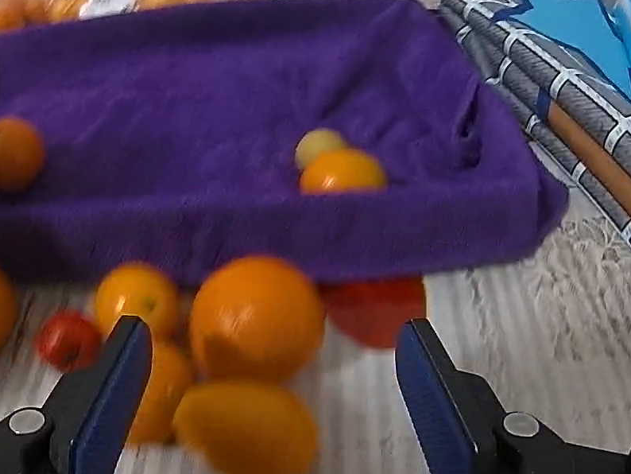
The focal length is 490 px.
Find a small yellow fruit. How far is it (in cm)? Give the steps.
Pixel: (324, 139)
Edges: (295, 157), (338, 133)
Apparent size = √((338 − 295)² + (157 − 133)²) = 49 px
Real size ≈ 2.2 cm
Depth = focal length × real size ÷ apparent size = 490 × 2.2 ÷ 49 = 22.0 cm
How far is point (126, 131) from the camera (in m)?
0.268
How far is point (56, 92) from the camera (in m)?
0.312
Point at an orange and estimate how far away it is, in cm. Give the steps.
Pixel: (257, 319)
Edges: (189, 315), (324, 321)
Apparent size = √((324 − 189)² + (321 − 315)²) = 135 px
Real size ≈ 4.2 cm
Depth = focal length × real size ÷ apparent size = 490 × 4.2 ÷ 135 = 15.2 cm
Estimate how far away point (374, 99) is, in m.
0.270
